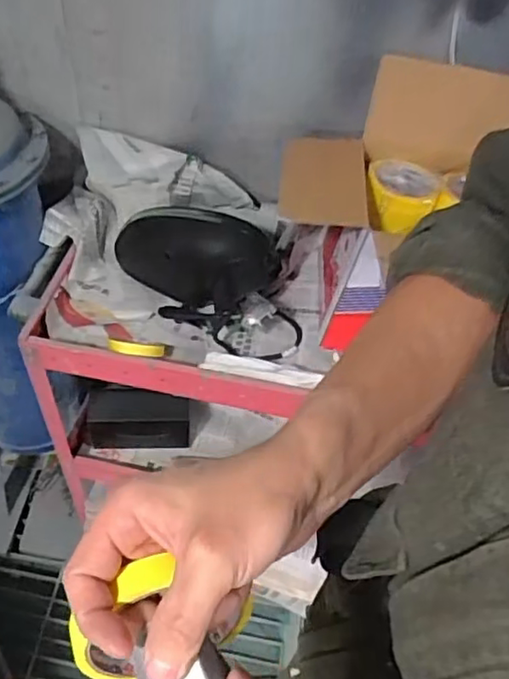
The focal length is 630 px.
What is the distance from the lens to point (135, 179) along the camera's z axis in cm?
102.1

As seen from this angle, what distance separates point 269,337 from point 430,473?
59.1cm

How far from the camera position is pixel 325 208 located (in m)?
0.783

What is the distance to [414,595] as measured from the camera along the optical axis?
0.309 metres

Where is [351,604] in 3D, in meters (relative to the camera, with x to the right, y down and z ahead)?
(0.067, 0.189, 0.436)

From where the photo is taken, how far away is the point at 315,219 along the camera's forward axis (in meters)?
0.772

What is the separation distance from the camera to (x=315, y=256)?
1.007 metres

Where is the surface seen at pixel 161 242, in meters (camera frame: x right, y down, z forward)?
(-0.141, -0.136, 0.926)

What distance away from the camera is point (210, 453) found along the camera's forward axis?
1.163 meters

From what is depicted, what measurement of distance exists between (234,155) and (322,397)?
73.4 cm

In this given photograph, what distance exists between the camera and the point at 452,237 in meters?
0.388

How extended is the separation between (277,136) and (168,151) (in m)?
0.163

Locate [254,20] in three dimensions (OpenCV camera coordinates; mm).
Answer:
(-6, -416, 885)

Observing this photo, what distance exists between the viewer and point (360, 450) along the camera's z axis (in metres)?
0.308

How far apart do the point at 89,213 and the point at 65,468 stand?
0.444 metres

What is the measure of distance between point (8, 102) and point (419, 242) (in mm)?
780

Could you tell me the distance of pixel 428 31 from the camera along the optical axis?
886 mm
